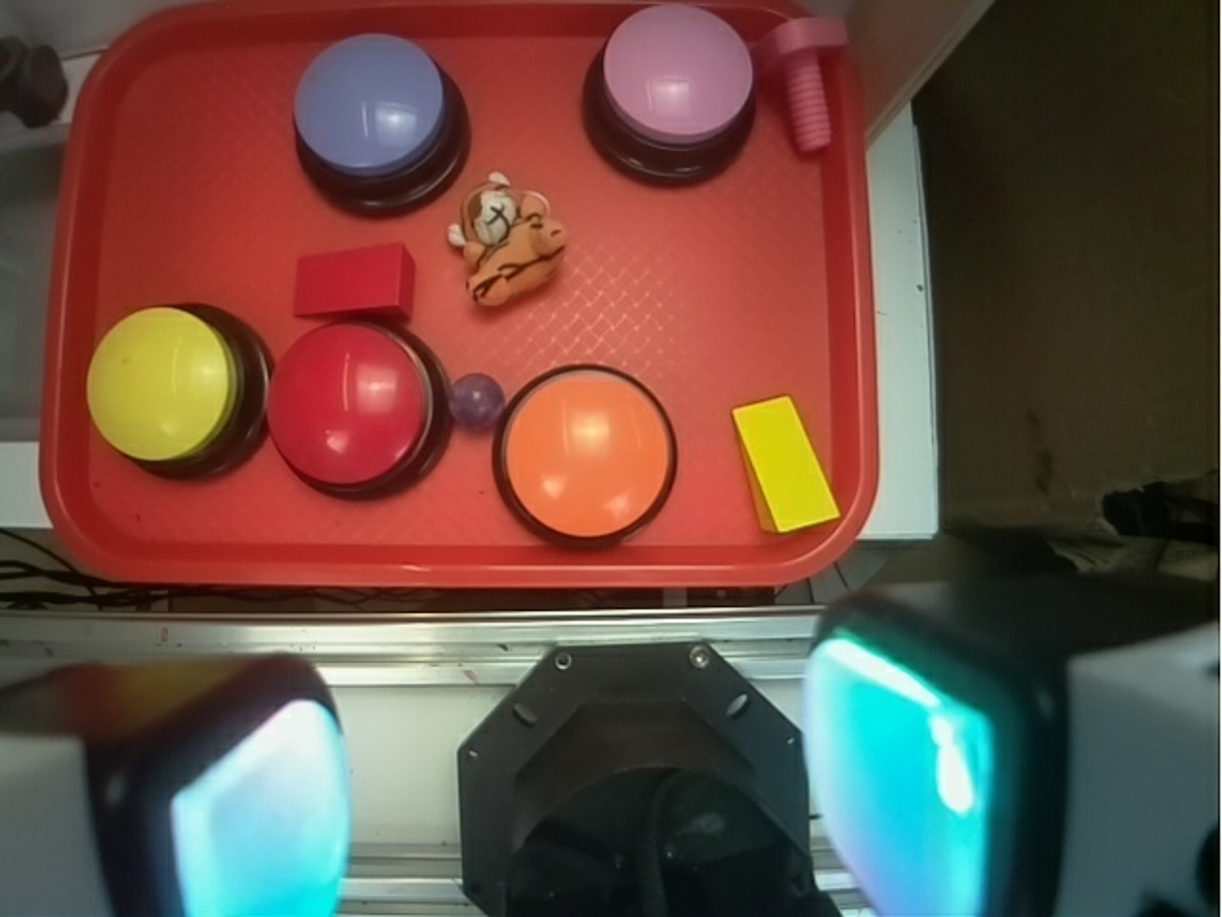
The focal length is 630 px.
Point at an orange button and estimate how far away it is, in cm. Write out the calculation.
Pixel: (585, 457)
Opposite edges: (493, 455), (674, 455)
Apparent size = 674 − 493 = 181 px
Actual size ≈ 8.0 cm
Depth = focal length × actual size / apparent size = 630 × 8.0 / 181 = 27.8 cm
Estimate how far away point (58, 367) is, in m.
0.285
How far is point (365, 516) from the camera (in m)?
0.297
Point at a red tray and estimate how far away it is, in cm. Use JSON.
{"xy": [709, 325], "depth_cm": 30.6}
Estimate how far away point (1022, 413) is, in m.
0.311
